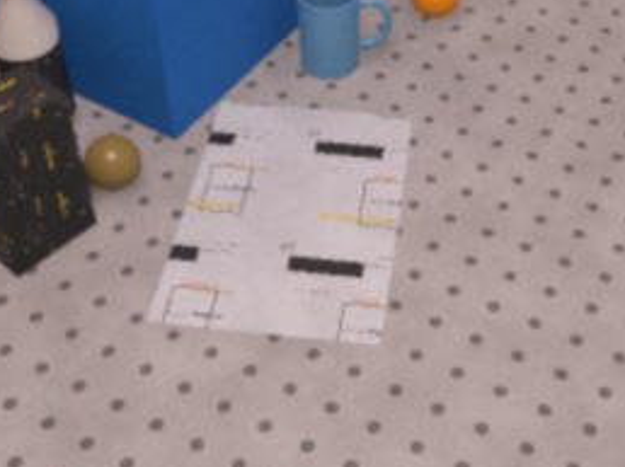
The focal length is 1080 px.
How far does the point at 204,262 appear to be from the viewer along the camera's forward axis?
1.035m

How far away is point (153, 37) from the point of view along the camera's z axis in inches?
41.18

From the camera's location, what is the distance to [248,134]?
1.148 meters

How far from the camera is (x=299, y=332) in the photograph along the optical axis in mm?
977

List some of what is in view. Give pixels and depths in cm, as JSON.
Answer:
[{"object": "ball", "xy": [112, 163], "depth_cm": 105.9}, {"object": "box", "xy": [18, 168], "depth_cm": 95.4}]

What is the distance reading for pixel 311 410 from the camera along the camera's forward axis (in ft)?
3.037

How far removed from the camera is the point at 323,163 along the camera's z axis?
3.660 feet

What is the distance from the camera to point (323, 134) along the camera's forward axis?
1144 mm

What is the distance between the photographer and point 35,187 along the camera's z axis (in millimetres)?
982
